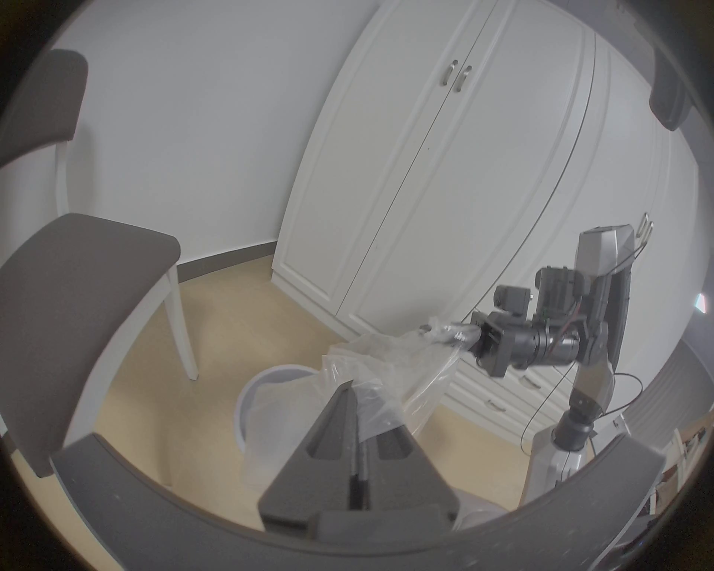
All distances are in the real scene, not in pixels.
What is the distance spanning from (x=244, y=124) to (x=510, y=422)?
165.0cm

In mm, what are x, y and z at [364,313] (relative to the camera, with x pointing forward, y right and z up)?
(745, 30, -107)

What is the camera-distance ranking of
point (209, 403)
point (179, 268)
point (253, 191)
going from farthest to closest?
point (253, 191)
point (179, 268)
point (209, 403)

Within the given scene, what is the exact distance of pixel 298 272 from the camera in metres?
0.827

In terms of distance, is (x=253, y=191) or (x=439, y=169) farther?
(x=253, y=191)

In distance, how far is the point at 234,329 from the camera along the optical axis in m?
0.635

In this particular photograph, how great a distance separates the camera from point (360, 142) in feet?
1.772

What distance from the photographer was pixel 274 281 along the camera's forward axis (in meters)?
0.936

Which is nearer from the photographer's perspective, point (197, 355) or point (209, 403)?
point (209, 403)

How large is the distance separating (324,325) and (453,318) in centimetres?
54.7

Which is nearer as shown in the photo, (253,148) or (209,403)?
(209,403)

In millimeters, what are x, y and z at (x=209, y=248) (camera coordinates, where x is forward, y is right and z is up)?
(720, -653, 167)

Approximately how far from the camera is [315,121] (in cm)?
75.5

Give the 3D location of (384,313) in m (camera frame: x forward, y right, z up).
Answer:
(0.707, 0.105, -0.104)

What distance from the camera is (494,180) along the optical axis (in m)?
0.422

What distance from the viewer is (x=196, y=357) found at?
0.482 meters

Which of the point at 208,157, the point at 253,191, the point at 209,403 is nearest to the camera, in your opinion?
the point at 209,403

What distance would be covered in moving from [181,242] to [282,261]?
1.450 ft

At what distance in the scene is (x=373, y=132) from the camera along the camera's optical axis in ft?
1.680

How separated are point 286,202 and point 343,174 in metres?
0.524

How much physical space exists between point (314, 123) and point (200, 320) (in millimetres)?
1016

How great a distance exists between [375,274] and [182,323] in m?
0.577

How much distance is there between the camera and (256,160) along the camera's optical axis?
667 mm
